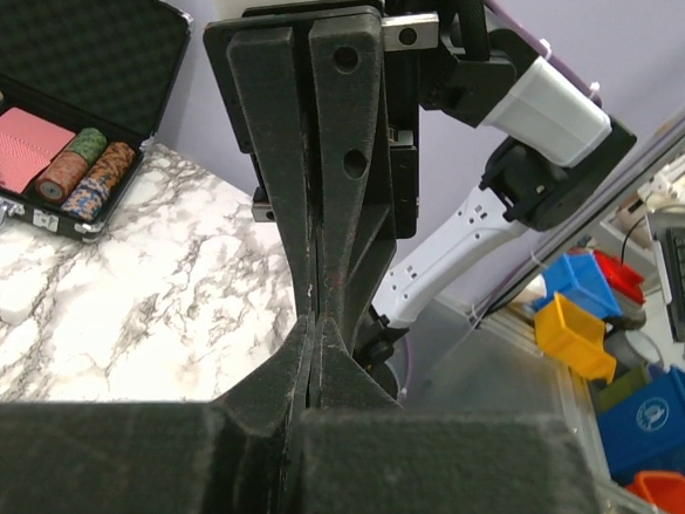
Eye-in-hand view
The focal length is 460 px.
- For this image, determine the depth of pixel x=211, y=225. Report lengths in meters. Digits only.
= 0.741
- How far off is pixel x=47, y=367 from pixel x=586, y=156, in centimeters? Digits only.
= 57.9
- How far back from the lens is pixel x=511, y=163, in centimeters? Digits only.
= 47.6
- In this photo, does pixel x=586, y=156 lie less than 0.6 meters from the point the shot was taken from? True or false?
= True
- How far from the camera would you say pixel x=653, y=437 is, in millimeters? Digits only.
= 1935
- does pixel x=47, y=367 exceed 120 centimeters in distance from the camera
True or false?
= False
